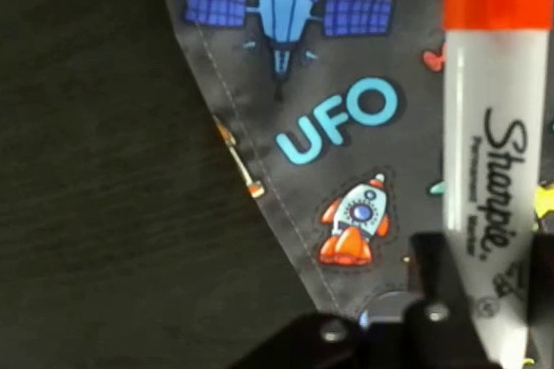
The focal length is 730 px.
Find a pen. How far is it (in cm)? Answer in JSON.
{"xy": [496, 96], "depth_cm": 15.3}
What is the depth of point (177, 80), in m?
0.260
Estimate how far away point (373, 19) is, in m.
0.248
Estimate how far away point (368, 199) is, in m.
0.282
